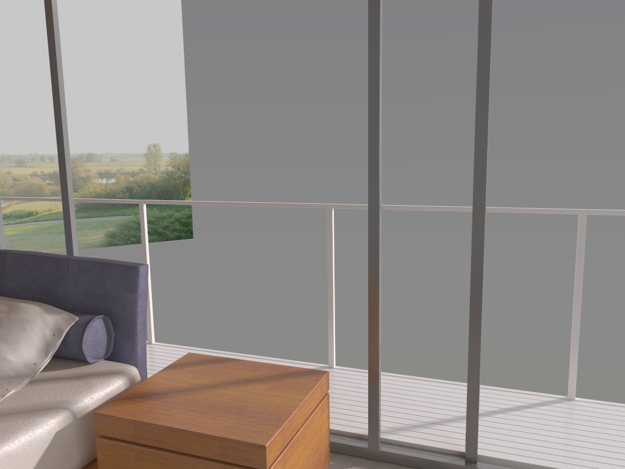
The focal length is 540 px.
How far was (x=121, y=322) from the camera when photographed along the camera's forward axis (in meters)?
2.27

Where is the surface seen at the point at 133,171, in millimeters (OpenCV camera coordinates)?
(-7174, -2505, 21676)

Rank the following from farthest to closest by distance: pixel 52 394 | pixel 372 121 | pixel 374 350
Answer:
pixel 374 350 → pixel 372 121 → pixel 52 394

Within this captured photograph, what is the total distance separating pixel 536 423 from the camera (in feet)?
8.61

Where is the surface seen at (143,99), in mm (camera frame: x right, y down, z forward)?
(-6711, -5352, 21524)

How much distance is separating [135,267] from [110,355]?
398 mm

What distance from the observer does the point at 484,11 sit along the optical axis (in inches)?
80.7

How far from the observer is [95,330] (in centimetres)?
217

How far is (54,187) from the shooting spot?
20.3m

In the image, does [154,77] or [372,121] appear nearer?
[372,121]

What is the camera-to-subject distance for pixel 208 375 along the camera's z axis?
2.05 m

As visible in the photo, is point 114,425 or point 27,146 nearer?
point 114,425

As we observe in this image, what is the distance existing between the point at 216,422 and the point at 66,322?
0.86 meters

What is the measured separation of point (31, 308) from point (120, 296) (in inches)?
13.5

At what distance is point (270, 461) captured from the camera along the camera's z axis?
5.20 feet

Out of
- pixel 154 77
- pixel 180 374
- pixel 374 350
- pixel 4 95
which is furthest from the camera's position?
pixel 154 77

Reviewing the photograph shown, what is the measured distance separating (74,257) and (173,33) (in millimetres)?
21516

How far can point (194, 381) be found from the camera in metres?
2.00

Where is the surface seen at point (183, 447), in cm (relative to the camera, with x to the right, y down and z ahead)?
(-40, 65, 166)

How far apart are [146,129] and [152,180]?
80.2 inches

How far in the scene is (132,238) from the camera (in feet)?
72.2

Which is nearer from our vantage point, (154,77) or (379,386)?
(379,386)

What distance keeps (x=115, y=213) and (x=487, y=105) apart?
21232mm
